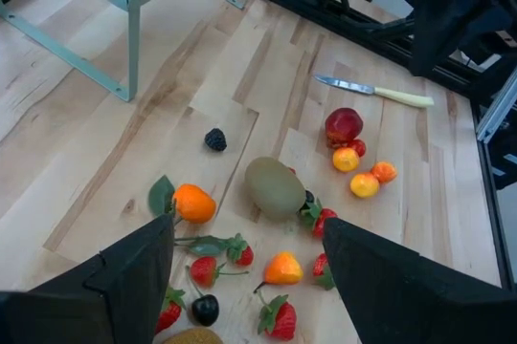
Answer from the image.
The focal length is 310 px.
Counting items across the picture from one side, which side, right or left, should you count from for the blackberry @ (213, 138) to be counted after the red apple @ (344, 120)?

Right.

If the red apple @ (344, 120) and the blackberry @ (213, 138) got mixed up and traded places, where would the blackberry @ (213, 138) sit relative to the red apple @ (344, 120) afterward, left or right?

Right.

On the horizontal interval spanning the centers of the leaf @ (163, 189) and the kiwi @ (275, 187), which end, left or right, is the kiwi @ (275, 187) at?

Right.

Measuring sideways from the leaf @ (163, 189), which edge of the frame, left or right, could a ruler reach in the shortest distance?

Left.

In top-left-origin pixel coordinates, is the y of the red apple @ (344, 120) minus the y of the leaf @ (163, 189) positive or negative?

Negative.

